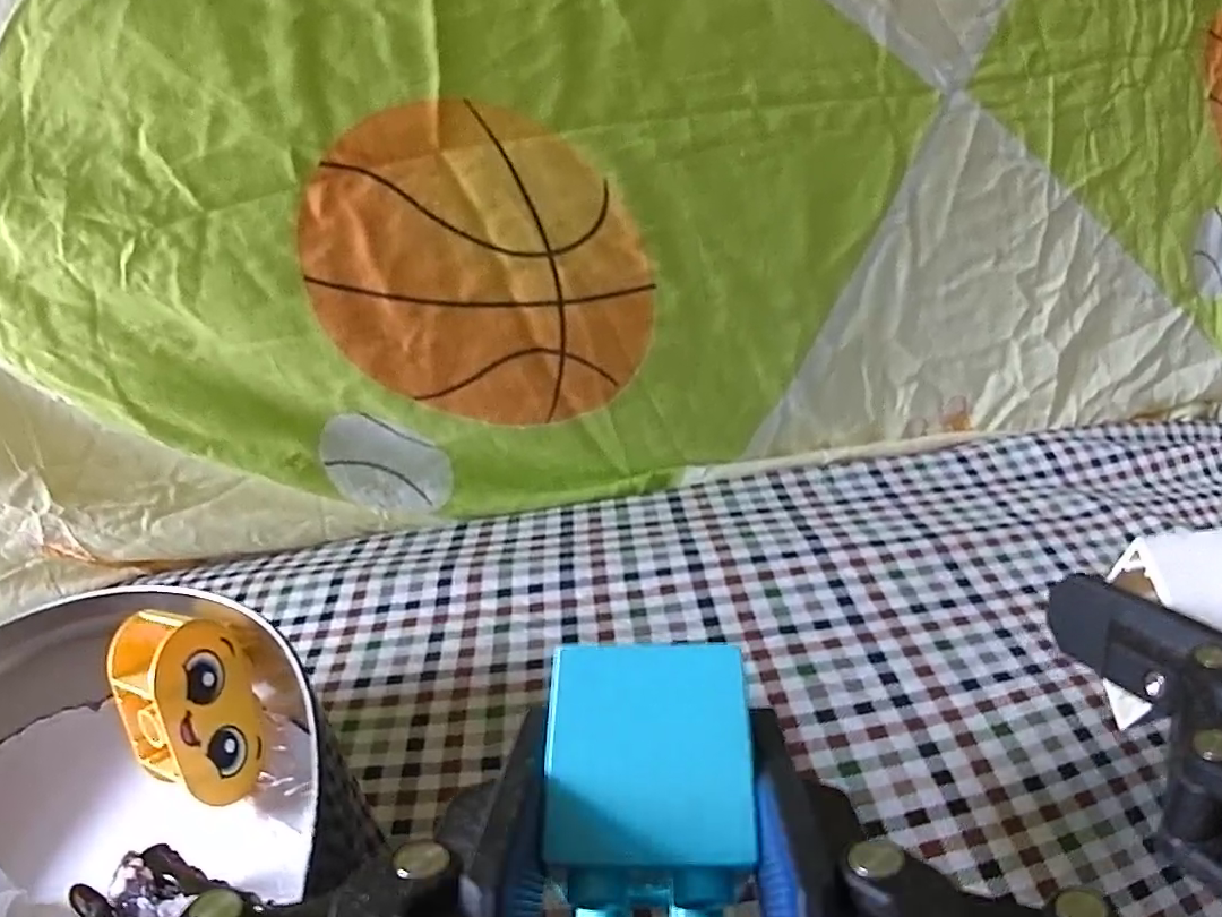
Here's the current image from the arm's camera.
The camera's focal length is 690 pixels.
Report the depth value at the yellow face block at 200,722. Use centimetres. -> approx. 17.5 cm
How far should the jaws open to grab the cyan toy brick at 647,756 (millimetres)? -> approx. 30 mm
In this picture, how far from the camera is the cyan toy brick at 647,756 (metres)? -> approx. 0.101 m
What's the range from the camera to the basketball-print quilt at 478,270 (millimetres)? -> approx. 275 mm
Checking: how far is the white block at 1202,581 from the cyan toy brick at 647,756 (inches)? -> approx. 4.7 in
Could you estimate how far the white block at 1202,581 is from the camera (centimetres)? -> approx. 11.0 cm
